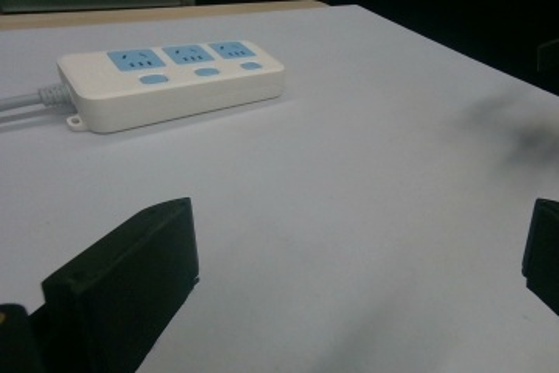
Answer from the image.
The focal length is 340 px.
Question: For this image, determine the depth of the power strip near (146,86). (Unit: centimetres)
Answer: approx. 24.3 cm

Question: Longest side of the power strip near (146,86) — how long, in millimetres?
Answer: approx. 163 mm

